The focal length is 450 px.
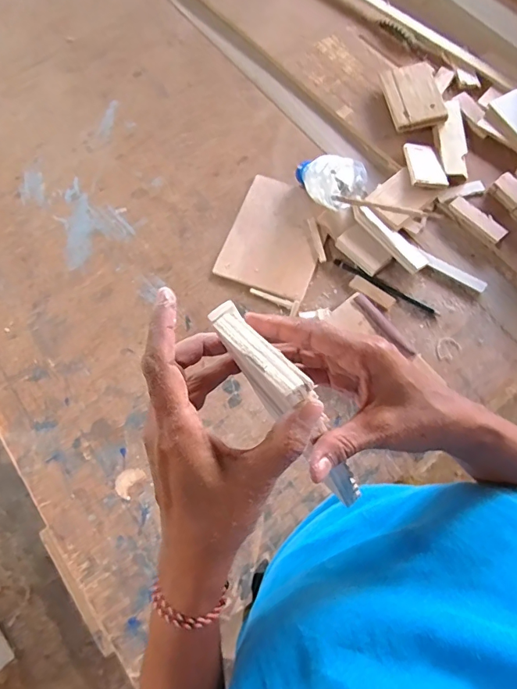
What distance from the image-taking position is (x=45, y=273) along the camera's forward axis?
61.7 centimetres

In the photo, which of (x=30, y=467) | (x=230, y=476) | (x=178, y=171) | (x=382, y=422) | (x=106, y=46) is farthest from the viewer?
(x=106, y=46)

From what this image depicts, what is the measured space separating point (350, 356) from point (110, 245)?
473 mm

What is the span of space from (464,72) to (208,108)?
0.41 m

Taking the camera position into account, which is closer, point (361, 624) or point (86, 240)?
point (361, 624)

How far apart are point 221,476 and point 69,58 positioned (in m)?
0.81

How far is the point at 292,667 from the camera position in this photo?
0.773ft

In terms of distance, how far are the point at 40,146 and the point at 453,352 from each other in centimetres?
66.6

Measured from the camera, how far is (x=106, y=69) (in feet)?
2.42

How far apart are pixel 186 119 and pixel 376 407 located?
616mm

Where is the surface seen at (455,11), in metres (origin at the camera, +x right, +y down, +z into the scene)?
(0.343, -0.579, 0.785)

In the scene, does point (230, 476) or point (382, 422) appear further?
point (382, 422)

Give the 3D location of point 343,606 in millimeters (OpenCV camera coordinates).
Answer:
(47, 145, 249)

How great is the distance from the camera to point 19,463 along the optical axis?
0.53 m

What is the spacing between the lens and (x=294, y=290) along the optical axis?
59.5 centimetres

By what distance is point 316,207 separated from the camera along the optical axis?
62.4cm

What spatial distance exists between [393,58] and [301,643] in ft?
2.65

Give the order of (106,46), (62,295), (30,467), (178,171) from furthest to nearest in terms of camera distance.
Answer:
(106,46) → (178,171) → (62,295) → (30,467)

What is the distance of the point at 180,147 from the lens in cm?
68.4

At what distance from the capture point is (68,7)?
792mm

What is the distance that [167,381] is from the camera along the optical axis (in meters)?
0.22

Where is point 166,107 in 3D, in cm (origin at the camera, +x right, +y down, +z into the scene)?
(-14.5, -37.4, 71.1)

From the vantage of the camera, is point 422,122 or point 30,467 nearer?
point 30,467
